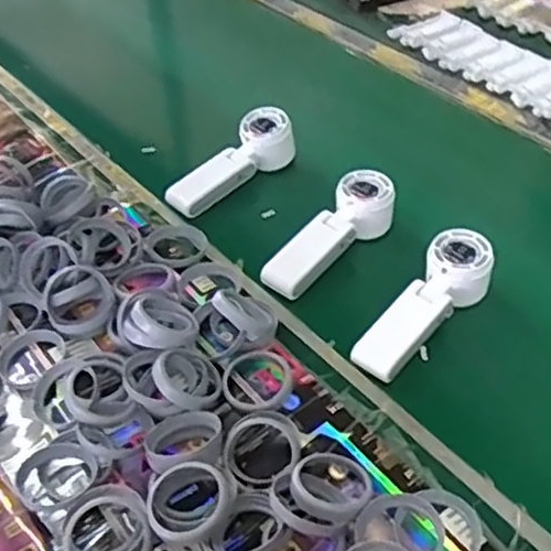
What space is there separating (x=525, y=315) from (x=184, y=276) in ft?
2.02

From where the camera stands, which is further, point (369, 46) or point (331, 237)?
point (369, 46)

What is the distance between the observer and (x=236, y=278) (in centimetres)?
69.7

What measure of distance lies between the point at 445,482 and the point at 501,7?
80.4 cm

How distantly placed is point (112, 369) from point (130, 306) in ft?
0.19

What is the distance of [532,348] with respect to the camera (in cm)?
107.5

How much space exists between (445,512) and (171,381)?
0.24 meters

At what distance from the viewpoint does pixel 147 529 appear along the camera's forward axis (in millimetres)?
494

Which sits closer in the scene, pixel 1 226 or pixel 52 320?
pixel 52 320

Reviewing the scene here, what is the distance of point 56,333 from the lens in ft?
2.14

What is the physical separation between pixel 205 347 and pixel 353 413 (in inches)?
5.77

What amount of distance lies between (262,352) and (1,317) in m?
0.25

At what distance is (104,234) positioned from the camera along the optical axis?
2.403ft

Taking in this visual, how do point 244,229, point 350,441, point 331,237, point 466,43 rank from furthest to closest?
point 466,43 → point 244,229 → point 331,237 → point 350,441

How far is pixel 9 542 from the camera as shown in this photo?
0.52 meters

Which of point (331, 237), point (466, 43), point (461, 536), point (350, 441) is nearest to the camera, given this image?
point (461, 536)

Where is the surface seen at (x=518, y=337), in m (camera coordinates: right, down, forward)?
(0.374, 0.096, 1.082)

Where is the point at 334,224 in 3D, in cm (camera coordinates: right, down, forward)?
(6.0, -5.1, 71.8)

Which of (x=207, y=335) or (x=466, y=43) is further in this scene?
(x=466, y=43)

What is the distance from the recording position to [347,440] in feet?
1.79

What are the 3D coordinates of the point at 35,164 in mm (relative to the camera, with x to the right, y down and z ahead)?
(-297, -136, 895)

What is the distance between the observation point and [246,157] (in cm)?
82.4

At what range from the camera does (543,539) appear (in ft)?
1.60
